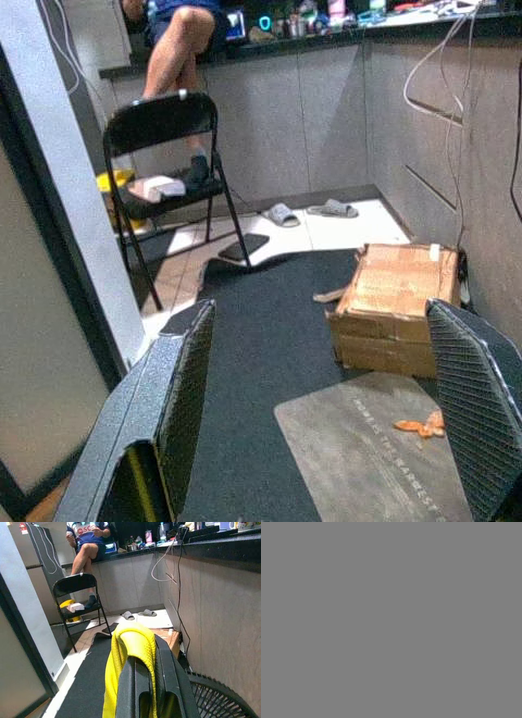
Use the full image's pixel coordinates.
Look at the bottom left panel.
How far away from the viewer does the person at 87,546 sit (millimeters)? No need to be exact.
=> about 1626mm
between the surface at 172,660 and the surface at 56,647 which is further from camera
=> the surface at 56,647
Do you think the surface at 22,710 or the surface at 173,670 is closer to the camera?
=> the surface at 173,670
Need depth of the surface at 24,706 from the camera. Use millimeters. No need to be exact.
=> about 1030mm
Next, the distance between the surface at 176,678 and the person at 87,546. Use millimeters. No need to be exact.
=> about 1770mm
distance camera the surface at 6,542
Use millimeters. No need to be exact.
=> about 952mm
Please report the distance between the lens and the surface at 176,678. Use millimeters. No need to be exact.
=> about 72mm
